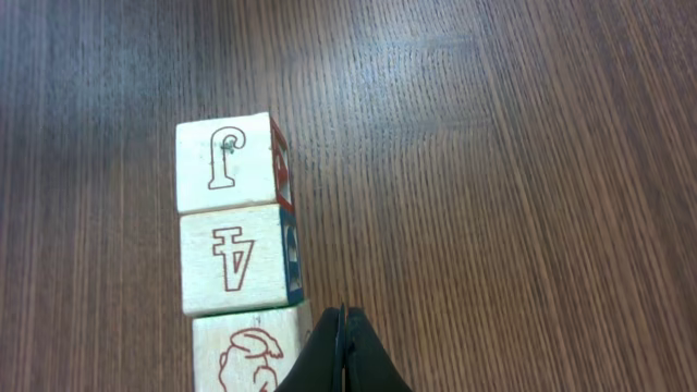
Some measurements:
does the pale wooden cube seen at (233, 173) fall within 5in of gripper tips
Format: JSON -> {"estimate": true}
